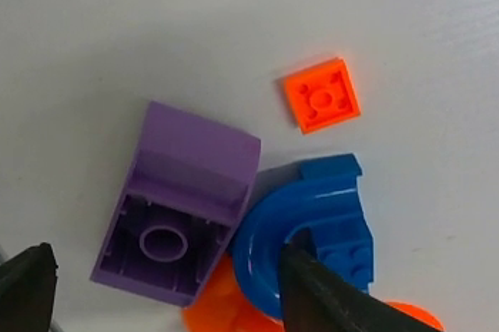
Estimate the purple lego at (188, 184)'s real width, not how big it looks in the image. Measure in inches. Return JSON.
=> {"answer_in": 1.2}
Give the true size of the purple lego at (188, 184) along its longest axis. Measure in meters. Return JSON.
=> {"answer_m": 0.055}
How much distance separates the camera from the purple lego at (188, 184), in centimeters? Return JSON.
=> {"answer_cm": 14.3}
